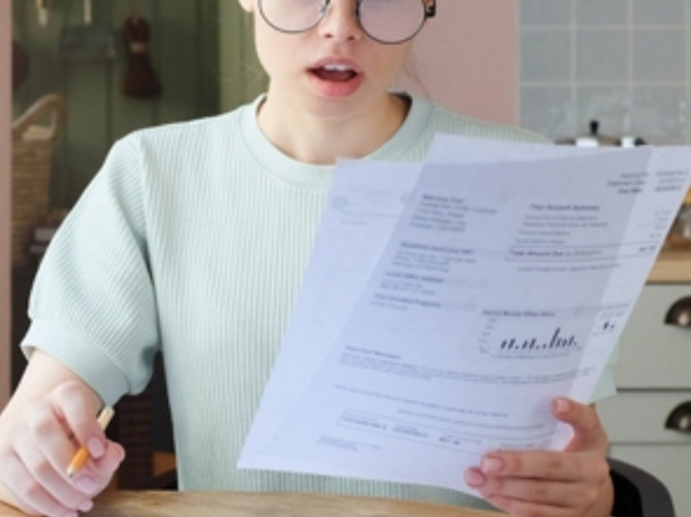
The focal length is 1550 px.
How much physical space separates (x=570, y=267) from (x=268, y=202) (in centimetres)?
61

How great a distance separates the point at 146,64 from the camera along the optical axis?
187 inches

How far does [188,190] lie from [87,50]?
10.9 ft

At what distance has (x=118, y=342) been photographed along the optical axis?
54.6 inches

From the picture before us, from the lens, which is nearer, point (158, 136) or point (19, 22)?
point (158, 136)

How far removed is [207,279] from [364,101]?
24 cm

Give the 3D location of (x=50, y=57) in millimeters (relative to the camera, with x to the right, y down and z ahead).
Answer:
(-923, -630, 4810)

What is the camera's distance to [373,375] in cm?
96

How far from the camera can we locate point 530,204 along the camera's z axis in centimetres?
88

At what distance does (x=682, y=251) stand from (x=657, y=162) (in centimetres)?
206

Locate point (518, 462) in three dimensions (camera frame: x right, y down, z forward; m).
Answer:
(0.12, 0.14, 1.06)

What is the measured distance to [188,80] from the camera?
4.87 metres

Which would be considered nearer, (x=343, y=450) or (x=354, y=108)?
(x=343, y=450)

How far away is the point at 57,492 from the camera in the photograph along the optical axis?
3.57 ft

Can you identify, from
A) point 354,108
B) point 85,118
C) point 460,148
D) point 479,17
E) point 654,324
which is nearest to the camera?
point 460,148

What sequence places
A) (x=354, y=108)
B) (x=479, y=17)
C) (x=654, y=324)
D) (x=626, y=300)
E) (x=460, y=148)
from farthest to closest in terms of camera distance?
(x=479, y=17) > (x=654, y=324) > (x=354, y=108) > (x=626, y=300) > (x=460, y=148)

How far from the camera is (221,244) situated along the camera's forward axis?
4.90ft

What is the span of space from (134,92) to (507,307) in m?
3.92

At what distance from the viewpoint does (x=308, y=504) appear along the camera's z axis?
47.5 inches

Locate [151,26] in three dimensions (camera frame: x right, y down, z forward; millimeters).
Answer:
(-613, -731, 4856)

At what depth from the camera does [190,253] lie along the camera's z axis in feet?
4.89

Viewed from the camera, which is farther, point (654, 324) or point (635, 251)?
point (654, 324)
